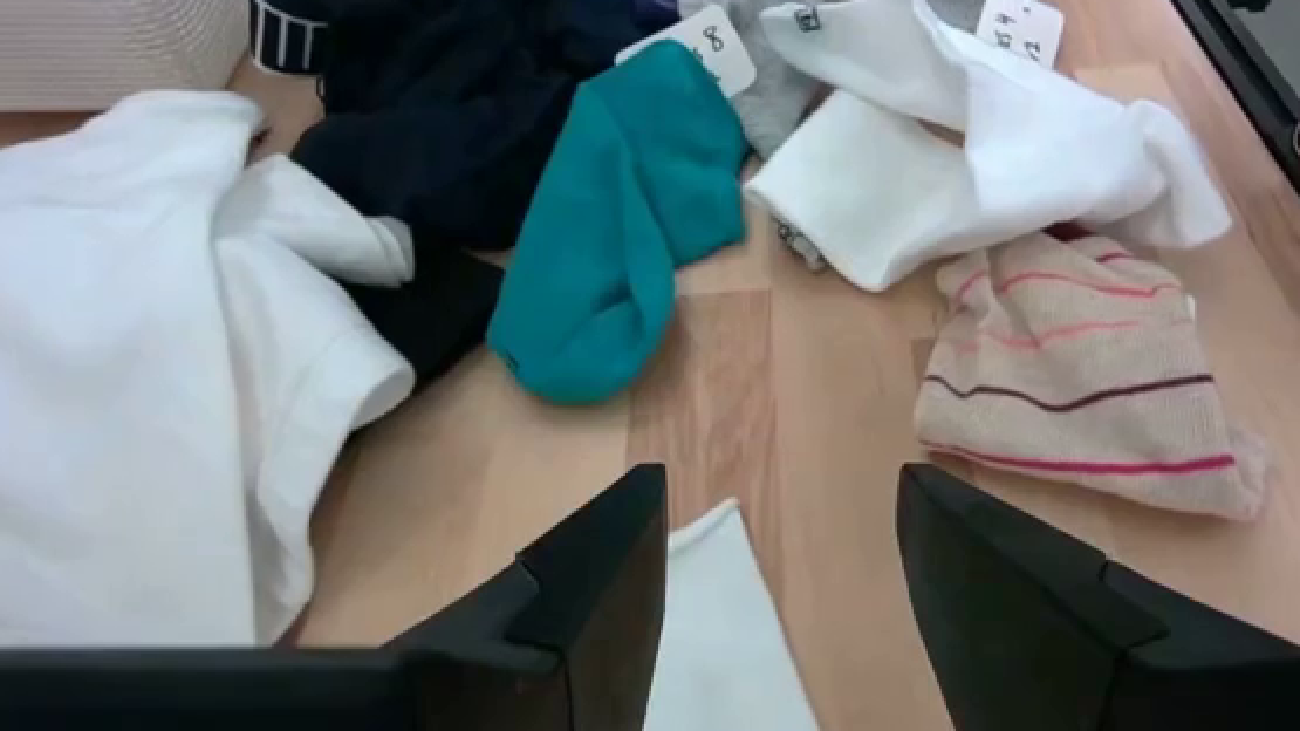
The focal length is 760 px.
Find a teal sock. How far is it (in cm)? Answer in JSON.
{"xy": [610, 226], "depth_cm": 25.9}
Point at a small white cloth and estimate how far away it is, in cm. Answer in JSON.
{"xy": [715, 647], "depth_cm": 19.1}
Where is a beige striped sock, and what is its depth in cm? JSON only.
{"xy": [1078, 380], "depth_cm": 20.6}
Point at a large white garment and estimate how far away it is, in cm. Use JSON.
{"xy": [115, 369], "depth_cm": 20.1}
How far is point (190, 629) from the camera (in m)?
0.183
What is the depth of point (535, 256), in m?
0.256
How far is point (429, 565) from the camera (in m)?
0.216
